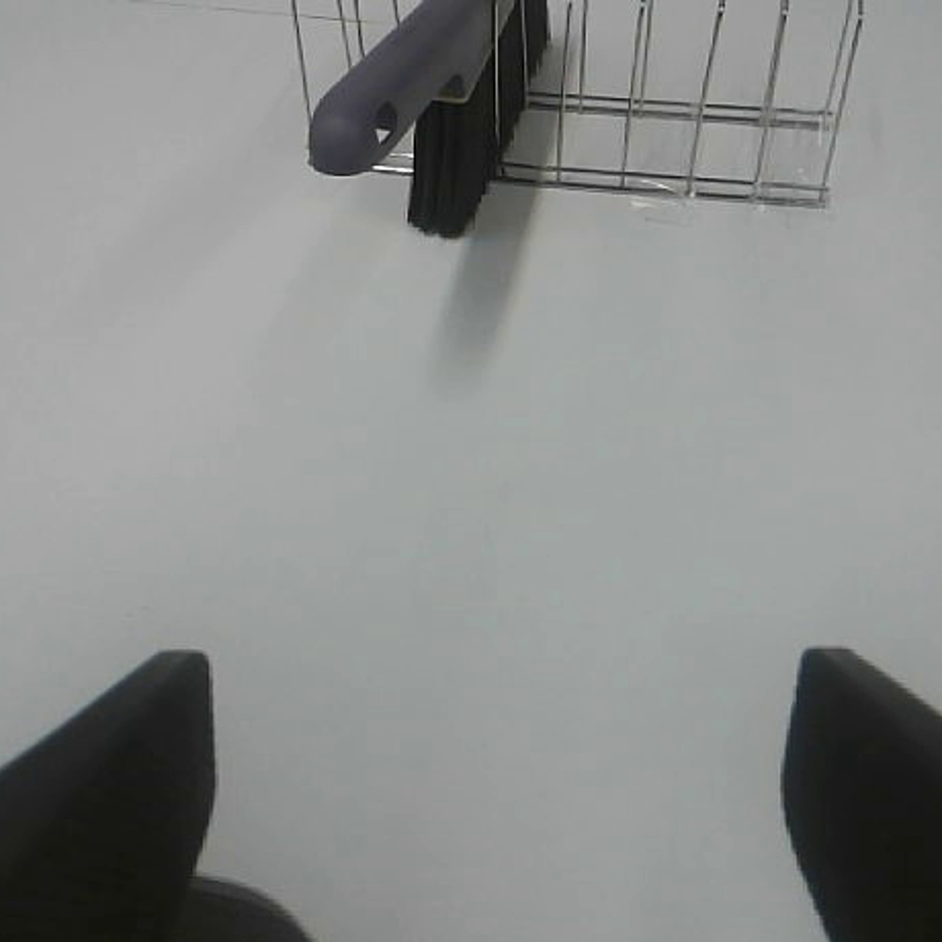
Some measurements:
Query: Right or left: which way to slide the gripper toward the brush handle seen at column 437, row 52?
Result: left
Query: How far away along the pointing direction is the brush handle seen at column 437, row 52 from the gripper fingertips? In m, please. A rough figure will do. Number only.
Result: 0.38
